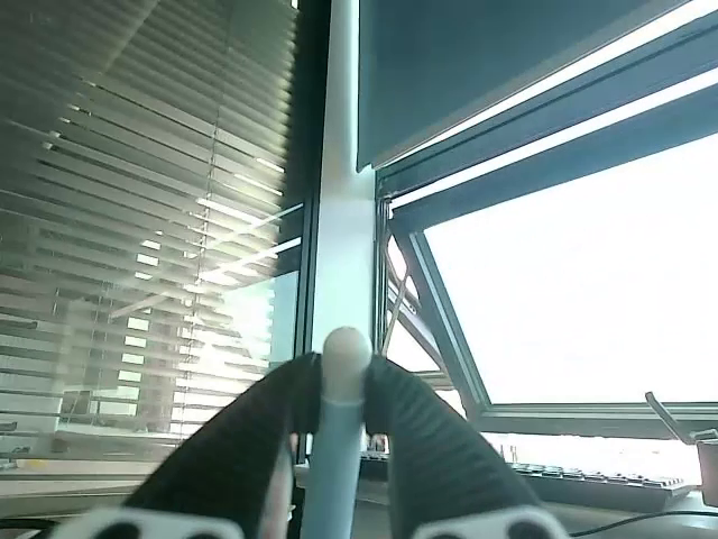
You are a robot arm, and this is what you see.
Prompt: Is the blinds near (136, 225) in excess of 2000 mm from the lens? (yes/no)
Response: no

Prompt: What's the camera's distance to the spot at (270, 341)? Use a full sentence.
Response: The camera sees the spot at (270, 341) at a depth of 844 mm.

Prompt: In terms of distance from the camera, does the spot at (303, 247) exceed the spot at (123, 274)? (yes/no)
Response: yes

Prompt: Depth to the spot at (693, 47), please. Use a full sentence.
Response: In this image, the depth of the spot at (693, 47) is roughly 659 mm.

Prompt: Is the spot at (607, 16) in front of the spot at (467, 145), as seen from the camera? (yes/no)
Response: yes

Prompt: Tell me the distance from the viewpoint to the spot at (513, 405). Use a full sentence.
Response: The spot at (513, 405) is at a depth of 977 mm.

Prompt: Checking: how far is the spot at (303, 247) from the blinds near (136, 225)? Use a full sentence.
Response: The spot at (303, 247) and the blinds near (136, 225) sit about 276 mm from each other.

